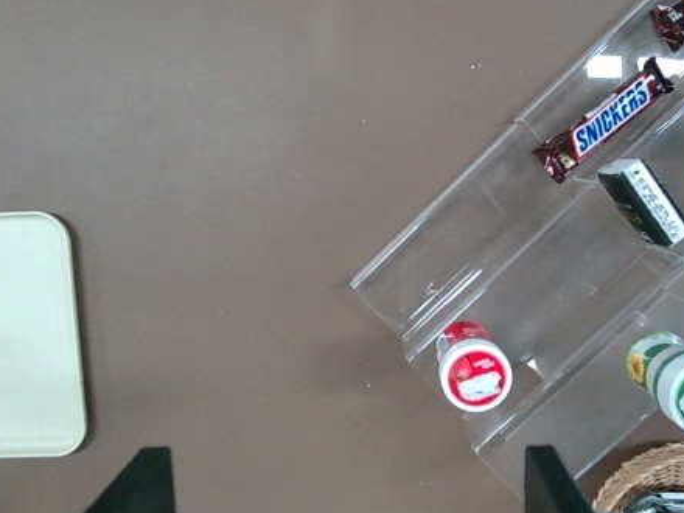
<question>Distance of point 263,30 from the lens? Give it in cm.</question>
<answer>Somewhere near 59.3 centimetres.</answer>
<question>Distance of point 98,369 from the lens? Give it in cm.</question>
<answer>Somewhere near 65.5 centimetres.</answer>
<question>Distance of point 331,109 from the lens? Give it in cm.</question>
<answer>Somewhere near 59.7 centimetres.</answer>
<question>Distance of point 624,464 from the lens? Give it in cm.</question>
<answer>Somewhere near 60.3 centimetres.</answer>
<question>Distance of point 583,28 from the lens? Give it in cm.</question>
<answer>Somewhere near 56.6 centimetres.</answer>
